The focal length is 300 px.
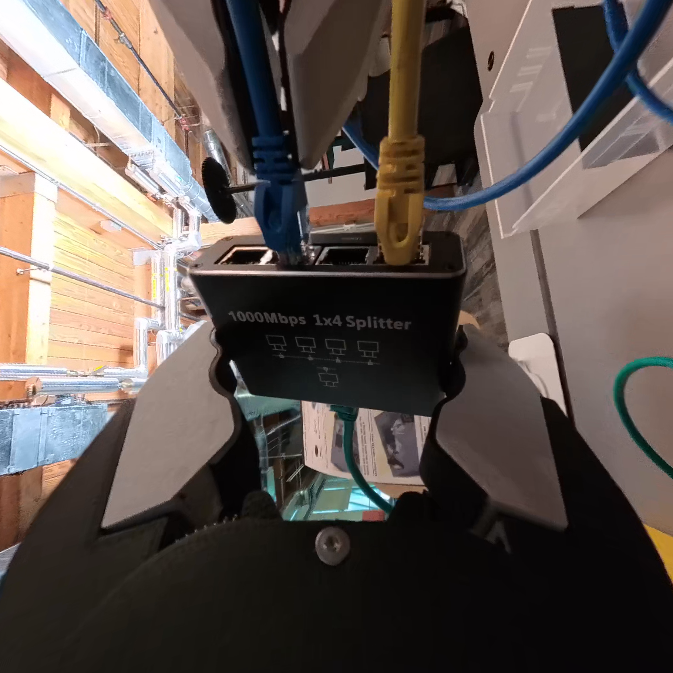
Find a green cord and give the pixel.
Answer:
(349, 443)

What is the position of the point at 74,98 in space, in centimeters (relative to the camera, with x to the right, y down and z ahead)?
(-177.2, -161.0, 206.2)

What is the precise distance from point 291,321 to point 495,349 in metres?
0.07

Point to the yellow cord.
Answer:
[401, 198]

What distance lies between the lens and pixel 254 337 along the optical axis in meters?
0.11

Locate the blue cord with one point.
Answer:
(279, 209)

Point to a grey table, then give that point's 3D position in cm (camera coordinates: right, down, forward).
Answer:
[602,367], at (36.9, 4.3, 40.5)

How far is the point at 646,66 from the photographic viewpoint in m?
0.31

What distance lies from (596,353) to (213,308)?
1.695ft

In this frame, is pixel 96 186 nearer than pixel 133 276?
Yes

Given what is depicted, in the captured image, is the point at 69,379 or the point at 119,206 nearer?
the point at 69,379

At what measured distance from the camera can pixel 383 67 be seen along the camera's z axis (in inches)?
42.41

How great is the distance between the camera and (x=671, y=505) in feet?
1.07

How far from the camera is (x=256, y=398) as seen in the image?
179.54 inches

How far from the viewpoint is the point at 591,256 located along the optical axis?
407mm

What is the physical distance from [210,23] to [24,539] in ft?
0.36

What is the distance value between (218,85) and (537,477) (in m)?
0.11

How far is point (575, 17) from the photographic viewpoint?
0.33 meters

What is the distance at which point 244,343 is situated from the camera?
0.362 ft

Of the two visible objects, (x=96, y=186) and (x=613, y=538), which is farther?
(x=96, y=186)

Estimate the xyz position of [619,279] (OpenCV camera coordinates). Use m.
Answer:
(0.354, -0.071, 0.366)
